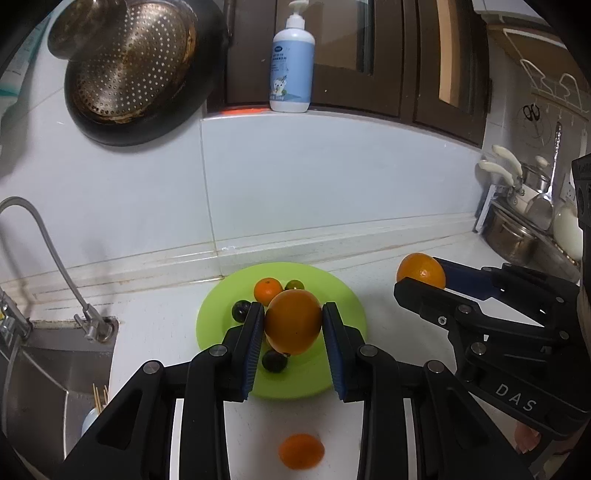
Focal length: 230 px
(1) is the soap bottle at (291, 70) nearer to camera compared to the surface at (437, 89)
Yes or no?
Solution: yes
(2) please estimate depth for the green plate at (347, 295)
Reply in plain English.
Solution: Looking through the camera, the green plate at (347, 295) is about 31.6cm away.
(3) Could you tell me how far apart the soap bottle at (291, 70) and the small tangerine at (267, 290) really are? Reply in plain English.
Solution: The small tangerine at (267, 290) lies at a distance from the soap bottle at (291, 70) of about 30.3cm.
